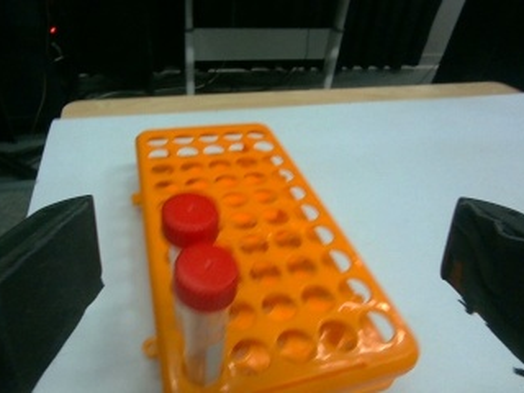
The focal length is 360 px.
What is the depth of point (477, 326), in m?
0.24
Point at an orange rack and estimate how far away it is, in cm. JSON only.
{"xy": [320, 339], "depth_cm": 17.3}
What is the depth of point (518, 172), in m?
0.40
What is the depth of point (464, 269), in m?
0.08
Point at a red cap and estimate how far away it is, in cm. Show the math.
Location: (205, 279)
Edge pixels: (206, 244), (206, 311)
Size in the image = 311 - 244 = 67 px
Physical size ≈ 2.0 cm
Depth = focal length * physical size / size in the image = 360 * 2.0 / 67 = 10.7 cm
